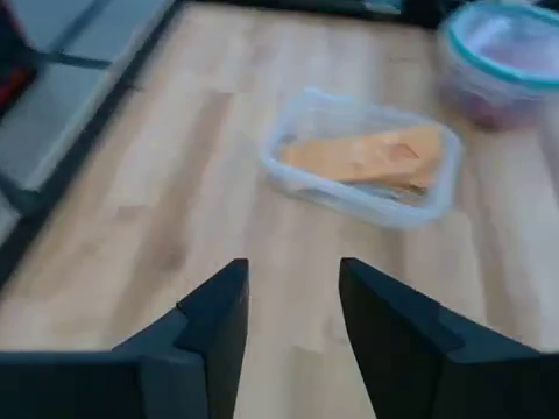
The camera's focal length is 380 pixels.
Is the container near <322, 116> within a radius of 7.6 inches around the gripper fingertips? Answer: no
